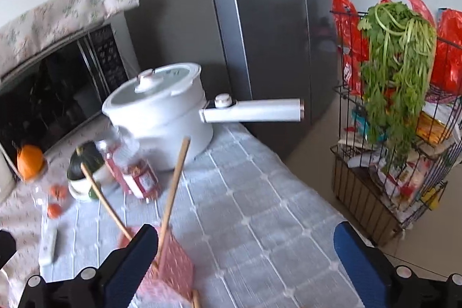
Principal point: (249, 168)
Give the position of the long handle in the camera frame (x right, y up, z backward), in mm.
[16, 99, -428]

